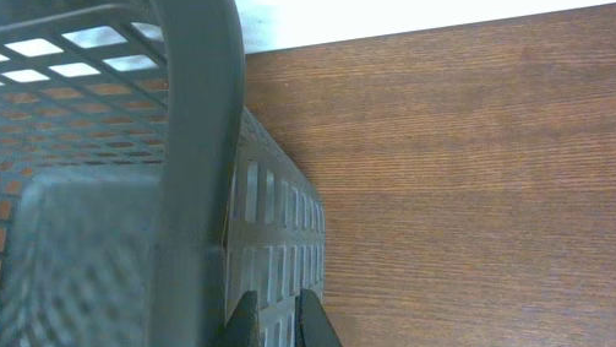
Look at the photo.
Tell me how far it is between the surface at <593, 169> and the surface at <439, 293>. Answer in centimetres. 14.7cm.
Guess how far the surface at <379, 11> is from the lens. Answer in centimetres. 33.8cm.
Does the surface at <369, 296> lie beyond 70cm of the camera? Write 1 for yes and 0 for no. 0
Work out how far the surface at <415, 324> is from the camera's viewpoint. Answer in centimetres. 32.5cm.
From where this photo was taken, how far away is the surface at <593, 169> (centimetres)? 30.8cm.
